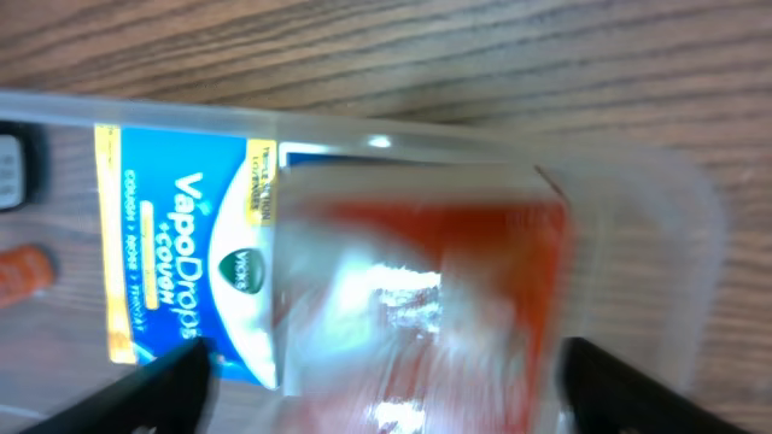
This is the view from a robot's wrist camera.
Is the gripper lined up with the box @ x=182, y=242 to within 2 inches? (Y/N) N
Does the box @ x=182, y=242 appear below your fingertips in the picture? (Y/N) N
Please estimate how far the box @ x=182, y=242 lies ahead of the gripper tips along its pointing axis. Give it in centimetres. Around 6.7 centimetres
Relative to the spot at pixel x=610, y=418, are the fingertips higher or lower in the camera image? Higher
